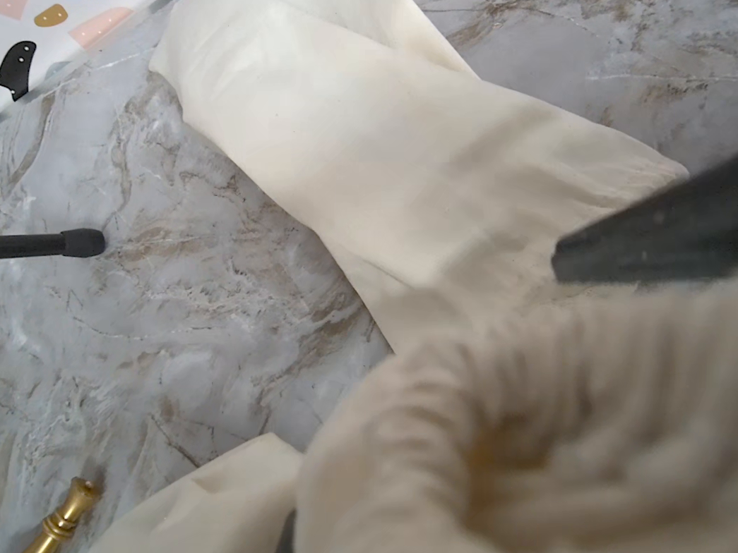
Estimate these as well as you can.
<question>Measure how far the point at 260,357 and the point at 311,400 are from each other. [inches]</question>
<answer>Approximately 1.5 inches.</answer>
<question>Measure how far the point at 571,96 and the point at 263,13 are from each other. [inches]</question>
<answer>Approximately 7.2 inches.</answer>
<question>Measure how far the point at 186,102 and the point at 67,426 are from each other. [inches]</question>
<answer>Approximately 7.6 inches.</answer>
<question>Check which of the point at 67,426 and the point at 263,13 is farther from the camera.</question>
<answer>The point at 67,426.</answer>
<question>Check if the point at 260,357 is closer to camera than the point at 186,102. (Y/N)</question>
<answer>N.</answer>
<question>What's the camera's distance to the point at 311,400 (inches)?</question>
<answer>Approximately 10.0 inches.</answer>
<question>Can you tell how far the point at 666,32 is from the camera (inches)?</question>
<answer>Approximately 11.4 inches.</answer>
